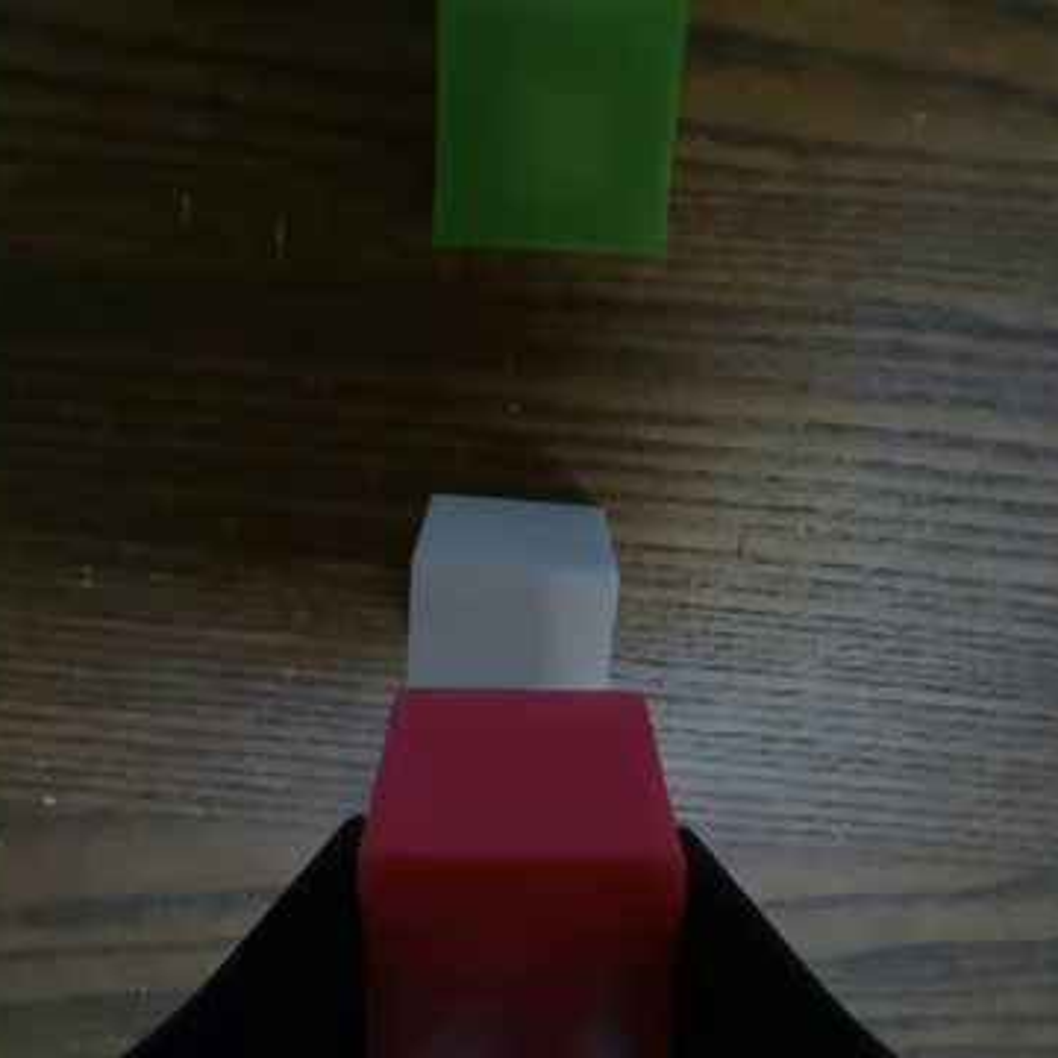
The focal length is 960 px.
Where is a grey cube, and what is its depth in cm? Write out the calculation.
Position in the image: (512, 601)
Opposite edges: (409, 589), (618, 598)
Span in pixels = √((618 − 409)² + (598 − 589)²) = 209 px
Real span ≈ 2.6 cm
Depth = focal length × real span / span in pixels = 960 × 2.6 / 209 = 11.9 cm
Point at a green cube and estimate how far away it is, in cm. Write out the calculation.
Position in the image: (562, 119)
Opposite edges: (438, 121), (673, 128)
Span in pixels = √((673 − 438)² + (128 − 121)²) = 235 px
Real span ≈ 2.5 cm
Depth = focal length × real span / span in pixels = 960 × 2.5 / 235 = 10.2 cm
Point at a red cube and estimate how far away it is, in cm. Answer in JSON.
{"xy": [524, 853], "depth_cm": 7.6}
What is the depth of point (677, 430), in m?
0.138
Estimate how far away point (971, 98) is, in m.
0.124
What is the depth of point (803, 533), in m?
0.143
